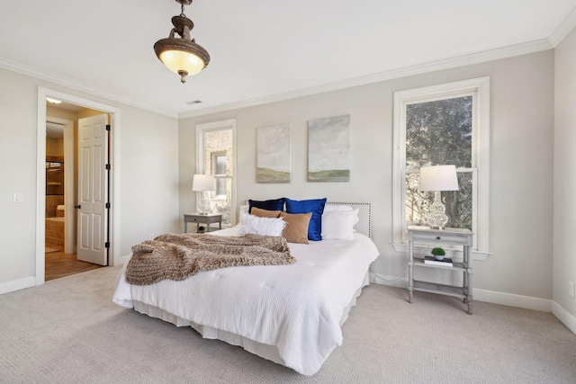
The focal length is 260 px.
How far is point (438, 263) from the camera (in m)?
2.726
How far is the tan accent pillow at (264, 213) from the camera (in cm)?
338.3
